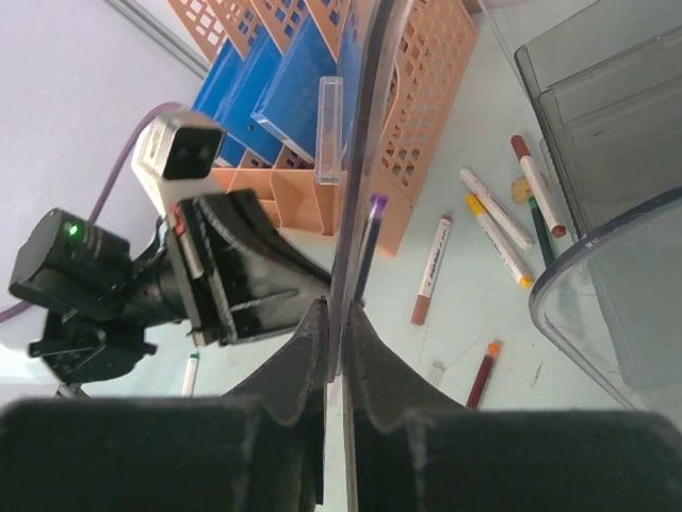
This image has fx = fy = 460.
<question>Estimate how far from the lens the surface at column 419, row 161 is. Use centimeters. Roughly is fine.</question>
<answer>That's 54 cm.</answer>
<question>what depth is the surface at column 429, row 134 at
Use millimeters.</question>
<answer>Approximately 542 mm.</answer>
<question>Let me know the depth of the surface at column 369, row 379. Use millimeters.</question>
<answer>Its depth is about 84 mm.</answer>
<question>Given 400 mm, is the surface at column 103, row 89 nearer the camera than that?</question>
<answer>no</answer>
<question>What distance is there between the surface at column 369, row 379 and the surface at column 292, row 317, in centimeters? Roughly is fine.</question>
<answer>I'd say 21 cm.</answer>
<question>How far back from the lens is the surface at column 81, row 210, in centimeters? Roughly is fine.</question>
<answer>Somewhere near 90 cm.</answer>
